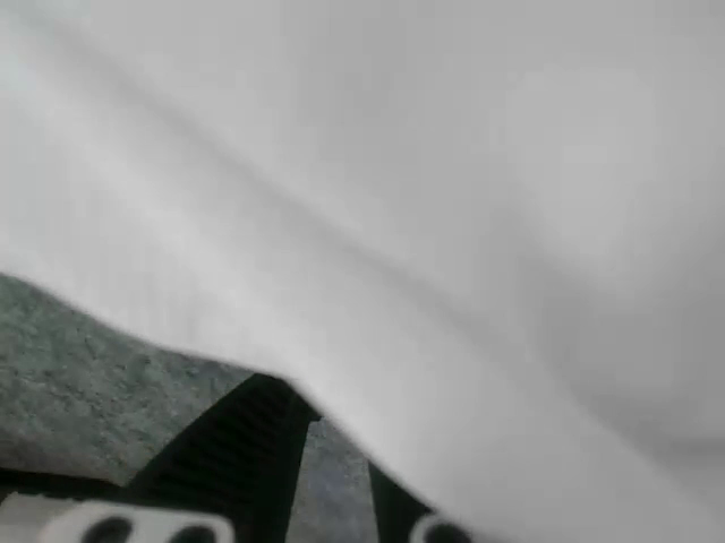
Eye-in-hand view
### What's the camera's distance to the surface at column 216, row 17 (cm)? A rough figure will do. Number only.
8

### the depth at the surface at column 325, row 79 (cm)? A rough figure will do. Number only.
8

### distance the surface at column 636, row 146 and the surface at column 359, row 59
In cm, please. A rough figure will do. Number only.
4

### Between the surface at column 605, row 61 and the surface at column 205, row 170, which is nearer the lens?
surface at column 605, row 61

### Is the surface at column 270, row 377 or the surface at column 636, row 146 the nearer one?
surface at column 636, row 146

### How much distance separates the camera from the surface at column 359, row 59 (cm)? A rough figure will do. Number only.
8

